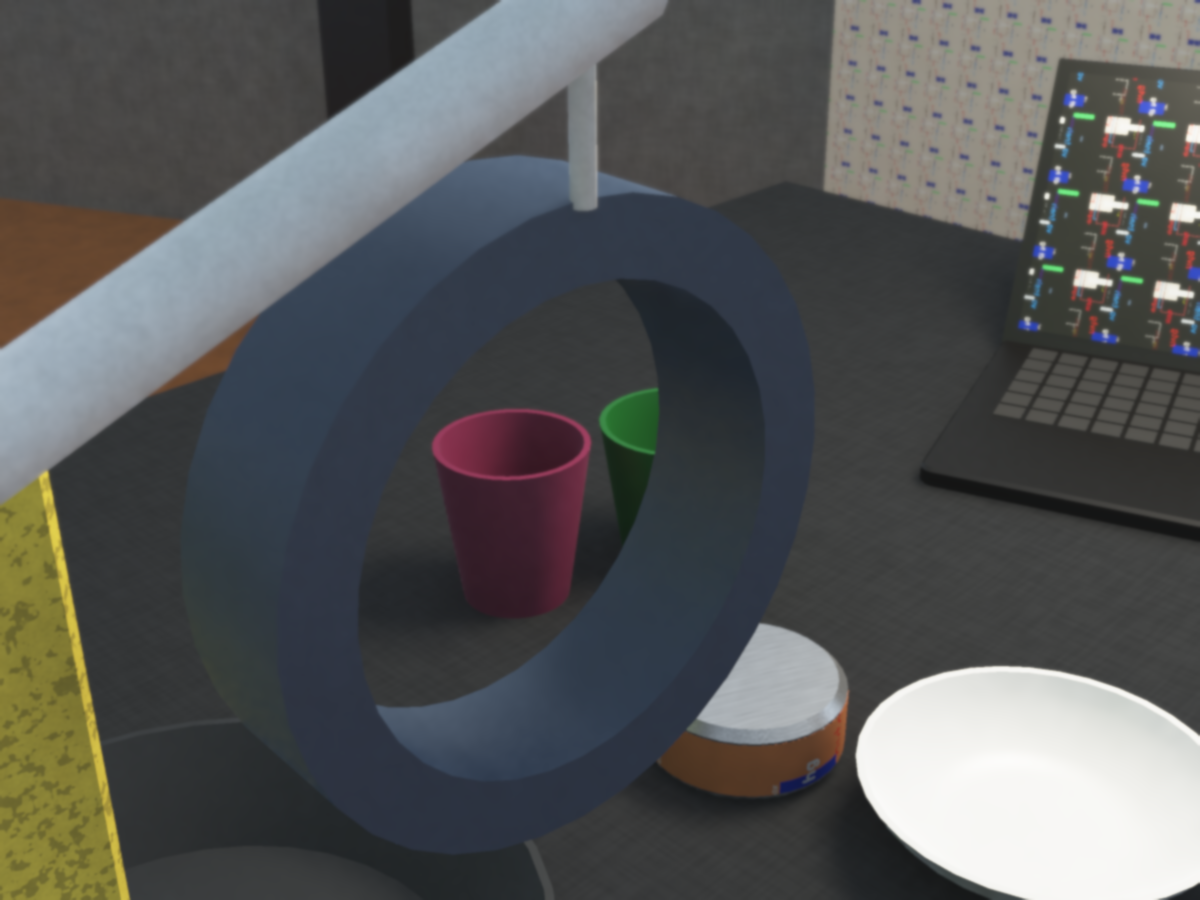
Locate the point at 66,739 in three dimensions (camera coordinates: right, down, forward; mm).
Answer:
(-83, 45, 237)

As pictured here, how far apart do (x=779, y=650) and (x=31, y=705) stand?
45.1 centimetres

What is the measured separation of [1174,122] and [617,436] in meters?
0.453

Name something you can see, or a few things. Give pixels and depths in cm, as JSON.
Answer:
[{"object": "can", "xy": [766, 722], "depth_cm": 60.4}, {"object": "cup", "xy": [517, 513], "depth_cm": 70.1}]

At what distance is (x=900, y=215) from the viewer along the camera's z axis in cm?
129.0

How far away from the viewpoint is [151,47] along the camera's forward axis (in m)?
4.094

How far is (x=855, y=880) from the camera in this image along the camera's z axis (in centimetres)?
57.4

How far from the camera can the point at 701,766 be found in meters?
0.609

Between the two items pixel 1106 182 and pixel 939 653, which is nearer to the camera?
pixel 939 653

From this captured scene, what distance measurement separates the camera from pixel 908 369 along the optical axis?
3.283 ft

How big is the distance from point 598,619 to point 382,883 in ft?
1.147

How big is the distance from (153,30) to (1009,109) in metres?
2.643

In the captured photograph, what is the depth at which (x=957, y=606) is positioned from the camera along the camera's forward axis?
74.4 cm

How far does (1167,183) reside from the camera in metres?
0.972

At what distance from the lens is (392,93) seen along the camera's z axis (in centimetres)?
16.8

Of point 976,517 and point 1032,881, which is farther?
point 976,517

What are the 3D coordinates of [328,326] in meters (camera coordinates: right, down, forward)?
(-0.033, -0.015, 0.187)

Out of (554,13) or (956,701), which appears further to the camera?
(956,701)
